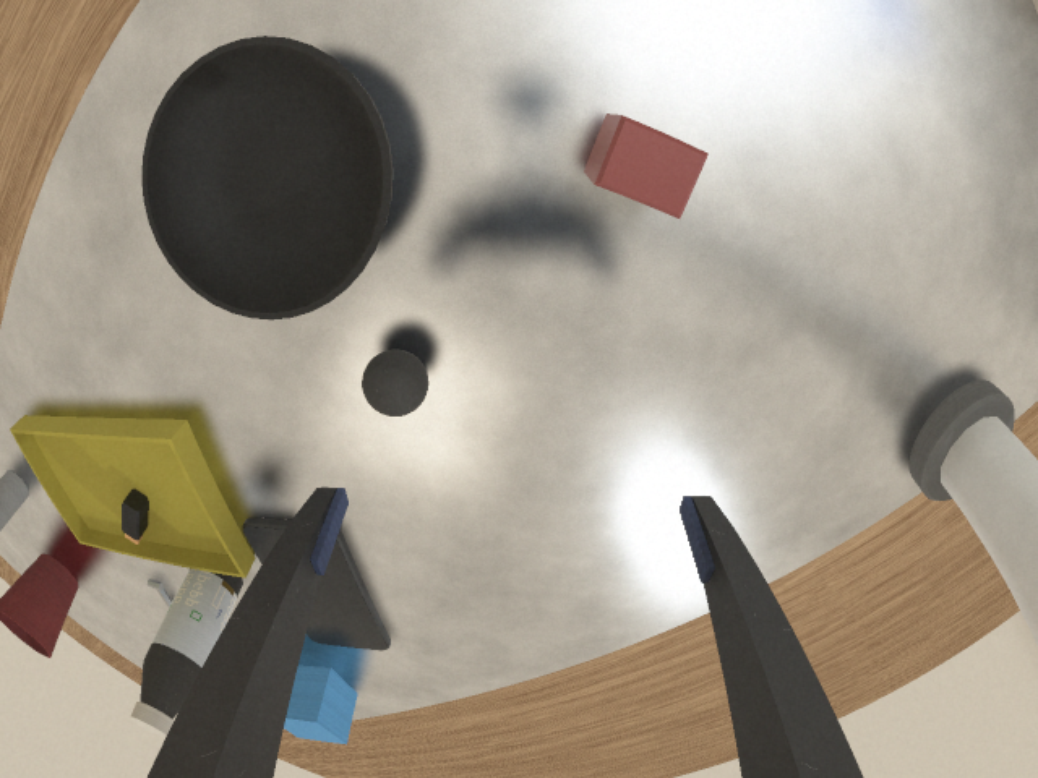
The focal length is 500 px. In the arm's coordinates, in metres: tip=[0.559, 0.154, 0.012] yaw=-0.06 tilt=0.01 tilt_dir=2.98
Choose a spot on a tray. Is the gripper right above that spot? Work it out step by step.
Tray: at (146, 469)
Where the gripper would land: (520, 342)
Offset right in the picture: about -0.254 m
Offset up in the picture: about -0.097 m
Picture right, in the arm's axes = (cos(yaw), sin(yaw)) = (cos(-0.06), sin(-0.06)) = (0.998, -0.060)
Picture up, in the arm's axes = (-sin(yaw), cos(yaw)) = (0.060, 0.998)
Move = offset right * picture right + offset up * picture up = -0.254 * (0.998, -0.060) + (-0.097) * (0.060, 0.998) = (-0.259, -0.082) m
New position = tip + move = (0.559, 0.154) + (-0.259, -0.082) = (0.300, 0.072) m
Length of the move = sqrt((-0.259)^2 + (-0.082)^2) = 0.272 m
Lined up (within 0.02 m)? 0.272 >= 0.02, so no
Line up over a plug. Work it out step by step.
Plug: at (135, 516)
Where the gripper would land: (520, 342)
Offset right in the picture: about -0.270 m
Offset up in the picture: about -0.128 m
Picture right, in the arm's axes = (cos(yaw), sin(yaw)) = (cos(-0.06), sin(-0.06)) = (0.998, -0.060)
Picture up, in the arm's axes = (-sin(yaw), cos(yaw)) = (0.060, 0.998)
Move = offset right * picture right + offset up * picture up = -0.270 * (0.998, -0.060) + (-0.128) * (0.060, 0.998) = (-0.277, -0.112) m
New position = tip + move = (0.559, 0.154) + (-0.277, -0.112) = (0.282, 0.042) m
Length of the move = sqrt((-0.277)^2 + (-0.112)^2) = 0.299 m
Lined up before the move (within 0.02 m)? 0.299 >= 0.02, so no
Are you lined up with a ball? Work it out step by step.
Ball: at (394, 383)
Where the gripper would land: (520, 342)
Offset right in the picture: about -0.052 m
Offset up in the picture: about -0.007 m
Picture right, in the arm's axes = (cos(yaw), sin(yaw)) = (cos(-0.06), sin(-0.06)) = (0.998, -0.060)
Picture up, in the arm's axes = (-sin(yaw), cos(yaw)) = (0.060, 0.998)
Move = offset right * picture right + offset up * picture up = -0.052 * (0.998, -0.060) + (-0.007) * (0.060, 0.998) = (-0.052, -0.004) m
New position = tip + move = (0.559, 0.154) + (-0.052, -0.004) = (0.507, 0.150) m
Length of the move = sqrt((-0.052)^2 + (-0.004)^2) = 0.052 m
Lined up (within 0.02 m)? 0.052 >= 0.02, so no
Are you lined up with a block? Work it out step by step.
Block: at (644, 164)
Where the gripper would land: (520, 342)
Offset right in the picture: about 0.038 m
Offset up in the picture: about 0.085 m
Picture right, in the arm's axes = (cos(yaw), sin(yaw)) = (cos(-0.06), sin(-0.06)) = (0.998, -0.060)
Picture up, in the arm's axes = (-sin(yaw), cos(yaw)) = (0.060, 0.998)
Move = offset right * picture right + offset up * picture up = 0.038 * (0.998, -0.060) + 0.085 * (0.060, 0.998) = (0.043, 0.083) m
New position = tip + move = (0.559, 0.154) + (0.043, 0.083) = (0.602, 0.237) m
Length of the move = sqrt(0.043^2 + 0.083^2) = 0.093 m
Lined up (within 0.02 m)? 0.093 >= 0.02, so no
